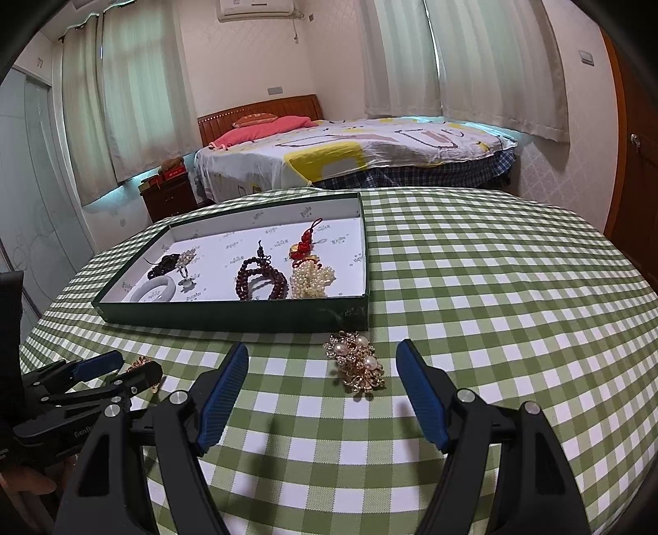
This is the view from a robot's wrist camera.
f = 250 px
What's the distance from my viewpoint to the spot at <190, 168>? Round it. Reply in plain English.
Its depth is about 2.03 metres.
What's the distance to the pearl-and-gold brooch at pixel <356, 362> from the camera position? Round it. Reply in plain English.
Around 0.15 metres.
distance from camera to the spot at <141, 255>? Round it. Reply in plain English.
That's 0.32 metres.
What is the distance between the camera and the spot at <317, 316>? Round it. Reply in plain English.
Roughly 0.18 metres from the viewpoint.
